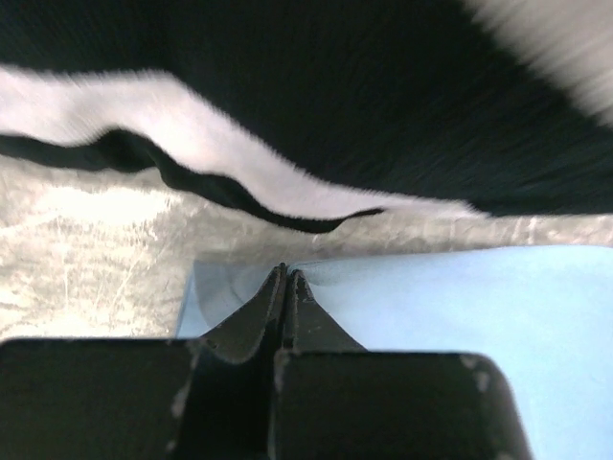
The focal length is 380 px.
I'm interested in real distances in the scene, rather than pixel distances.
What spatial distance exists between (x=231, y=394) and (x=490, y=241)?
35.3 cm

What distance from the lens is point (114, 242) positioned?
9.69 inches

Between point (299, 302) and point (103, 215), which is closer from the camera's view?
point (299, 302)

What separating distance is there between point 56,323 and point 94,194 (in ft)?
0.28

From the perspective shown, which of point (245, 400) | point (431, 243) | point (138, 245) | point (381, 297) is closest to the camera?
point (245, 400)

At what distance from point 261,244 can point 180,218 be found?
0.06 metres

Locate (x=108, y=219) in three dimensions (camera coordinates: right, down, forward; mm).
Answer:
(-129, -8, 245)

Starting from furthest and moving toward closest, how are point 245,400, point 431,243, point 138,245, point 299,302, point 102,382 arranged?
point 431,243
point 138,245
point 299,302
point 245,400
point 102,382

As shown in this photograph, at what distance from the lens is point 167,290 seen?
258 mm

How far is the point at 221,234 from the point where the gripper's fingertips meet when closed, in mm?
132

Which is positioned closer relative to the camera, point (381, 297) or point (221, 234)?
point (381, 297)

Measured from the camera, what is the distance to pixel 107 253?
0.24 metres

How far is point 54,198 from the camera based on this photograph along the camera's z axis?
0.768ft

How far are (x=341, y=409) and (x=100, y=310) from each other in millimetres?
258

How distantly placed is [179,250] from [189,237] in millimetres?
11

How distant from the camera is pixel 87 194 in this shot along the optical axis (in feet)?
0.79

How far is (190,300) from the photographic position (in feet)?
0.86

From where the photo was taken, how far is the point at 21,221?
0.751 ft

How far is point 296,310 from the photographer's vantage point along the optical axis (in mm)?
100

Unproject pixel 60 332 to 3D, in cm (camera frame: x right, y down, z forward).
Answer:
(-15.7, 6.4, 23.8)

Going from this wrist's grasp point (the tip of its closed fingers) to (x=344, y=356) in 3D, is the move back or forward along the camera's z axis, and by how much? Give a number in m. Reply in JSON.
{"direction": "back", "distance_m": 0.117}

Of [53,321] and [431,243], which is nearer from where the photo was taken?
[53,321]

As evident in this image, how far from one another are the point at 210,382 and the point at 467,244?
13.33 inches

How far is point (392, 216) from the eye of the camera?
314 millimetres

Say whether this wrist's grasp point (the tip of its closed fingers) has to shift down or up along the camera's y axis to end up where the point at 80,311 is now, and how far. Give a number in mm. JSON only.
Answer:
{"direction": "down", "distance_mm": 34}

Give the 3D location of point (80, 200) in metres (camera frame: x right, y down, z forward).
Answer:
(-0.144, -0.020, 0.239)

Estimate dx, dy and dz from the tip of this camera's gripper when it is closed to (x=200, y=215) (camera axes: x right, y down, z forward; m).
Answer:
(-0.067, -0.030, 0.114)
